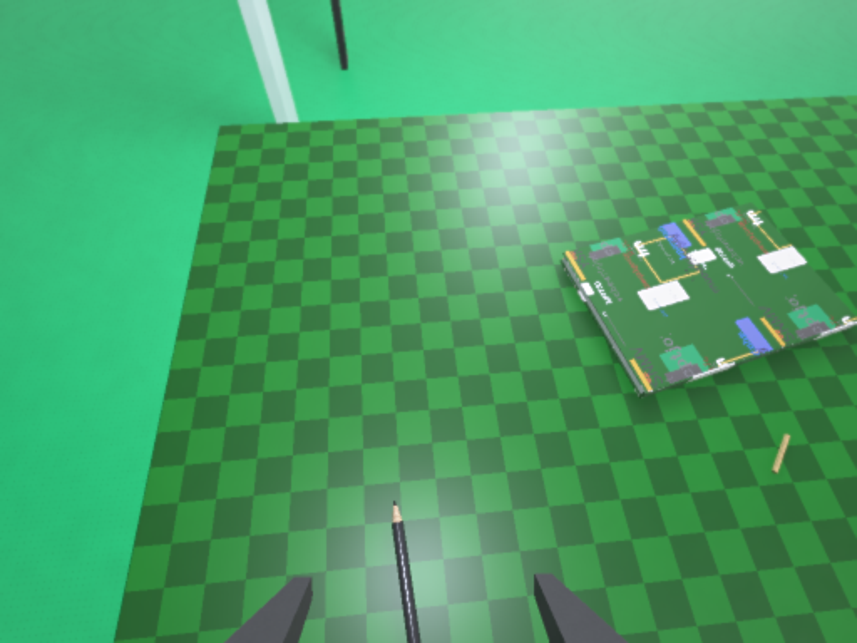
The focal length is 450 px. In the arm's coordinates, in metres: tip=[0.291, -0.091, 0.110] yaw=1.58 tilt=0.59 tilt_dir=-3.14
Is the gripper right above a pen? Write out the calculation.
Pen: at (405, 578)
Where the gripper would land: (422, 581)
Gap right in the image ≈ -0.010 m
Gap up in the image ≈ 0.002 m
Image right, in the arm's axes = (cos(yaw), sin(yaw)) = (cos(1.58), sin(1.58)) = (-0.009, 1.000)
Image up, in the arm's axes = (-sin(yaw), cos(yaw)) = (-1.000, -0.009)
Move = gap right × image right + gap up × image up = -0.010 × (-0.009, 1.000) + 0.002 × (-1.000, -0.009) = (-0.002, -0.010) m
Target = tip + move = (0.291, -0.091) + (-0.002, -0.010) = (0.289, -0.101) m
Length of the move = √((-0.002)² + (-0.010)²) = 0.010 m
Lined up (within 0.02 m)? 0.010 < 0.02, so yes
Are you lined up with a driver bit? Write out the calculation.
Driver bit: at (780, 454)
Where the gripper would land: (422, 581)
Gap right in the image ≈ 0.247 m
Gap up in the image ≈ 0.074 m
Image right, in the arm's axes = (cos(yaw), sin(yaw)) = (cos(1.58), sin(1.58)) = (-0.009, 1.000)
Image up, in the arm's axes = (-sin(yaw), cos(yaw)) = (-1.000, -0.009)
Move = gap right × image right + gap up × image up = 0.247 × (-0.009, 1.000) + 0.074 × (-1.000, -0.009) = (-0.076, 0.246) m
Target = tip + move = (0.291, -0.091) + (-0.076, 0.246) = (0.215, 0.155) m
Length of the move = √((-0.076)² + 0.246²) = 0.257 m
Lined up (within 0.02 m)? 0.257 ≥ 0.02, so no
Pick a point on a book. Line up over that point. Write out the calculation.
Book: at (702, 297)
Where the gripper would land: (422, 581)
Gap right in the image ≈ 0.227 m
Gap up in the image ≈ 0.197 m
Image right, in the arm's axes = (cos(yaw), sin(yaw)) = (cos(1.58), sin(1.58)) = (-0.009, 1.000)
Image up, in the arm's axes = (-sin(yaw), cos(yaw)) = (-1.000, -0.009)
Move = gap right × image right + gap up × image up = 0.227 × (-0.009, 1.000) + 0.197 × (-1.000, -0.009) = (-0.199, 0.225) m
Target = tip + move = (0.291, -0.091) + (-0.199, 0.225) = (0.092, 0.134) m
Length of the move = √((-0.199)² + 0.225²) = 0.300 m
Lined up before the move (within 0.02 m)? 0.300 ≥ 0.02, so no
